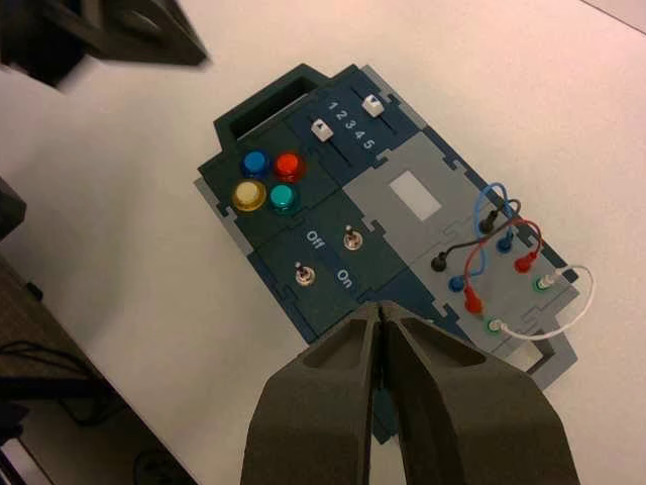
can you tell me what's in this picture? a robot gripper is over a pale table holding a task board with colored buttons, switches, sliders and plugged-in cables.
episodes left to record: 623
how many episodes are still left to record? 623 episodes
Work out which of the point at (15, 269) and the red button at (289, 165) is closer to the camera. the red button at (289, 165)
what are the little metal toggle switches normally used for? they're flipped to turn something on or off.
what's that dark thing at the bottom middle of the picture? it's the pair of dark gripper fingers, pointing toward the board.
